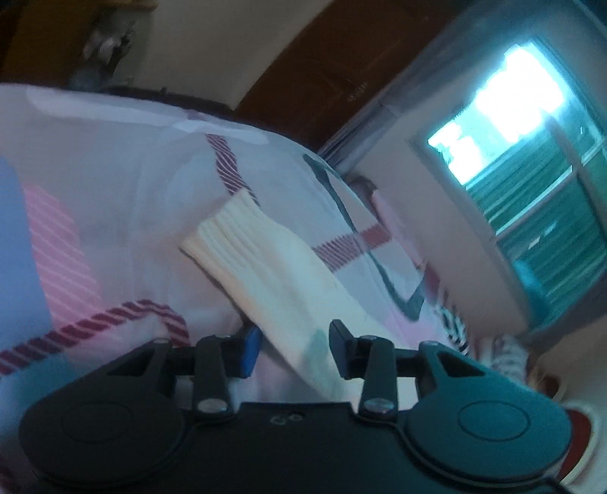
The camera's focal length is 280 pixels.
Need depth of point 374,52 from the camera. 1.47 meters
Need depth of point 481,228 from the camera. 1.55 meters
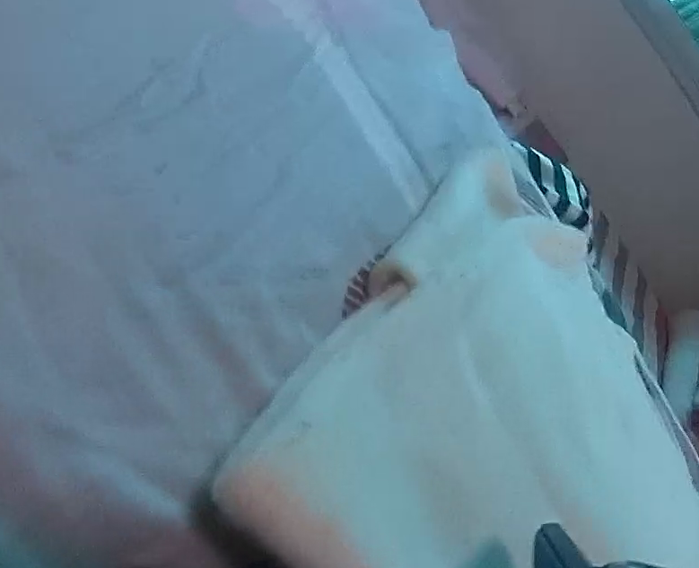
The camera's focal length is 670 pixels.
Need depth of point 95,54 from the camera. 0.15 meters
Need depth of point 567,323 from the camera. 0.27 meters
